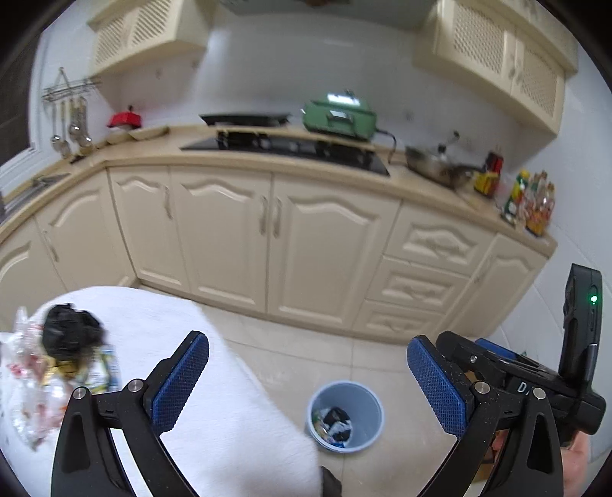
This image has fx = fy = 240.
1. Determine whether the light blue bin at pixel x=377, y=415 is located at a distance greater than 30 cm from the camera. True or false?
true
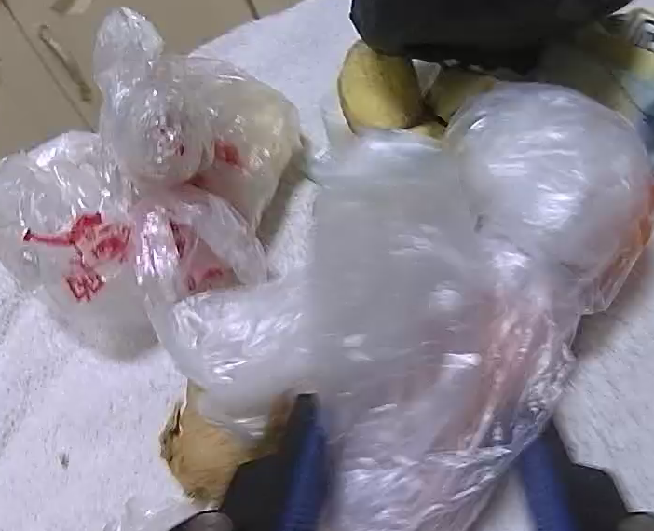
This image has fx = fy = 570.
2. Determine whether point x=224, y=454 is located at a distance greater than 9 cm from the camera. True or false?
true
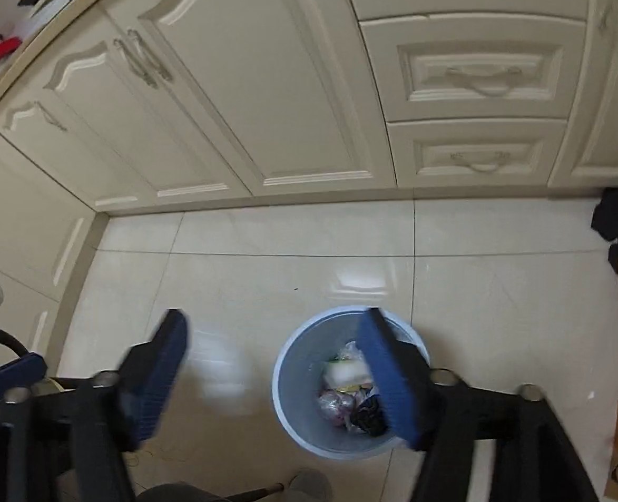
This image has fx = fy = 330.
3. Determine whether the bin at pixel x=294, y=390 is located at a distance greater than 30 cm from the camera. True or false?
true
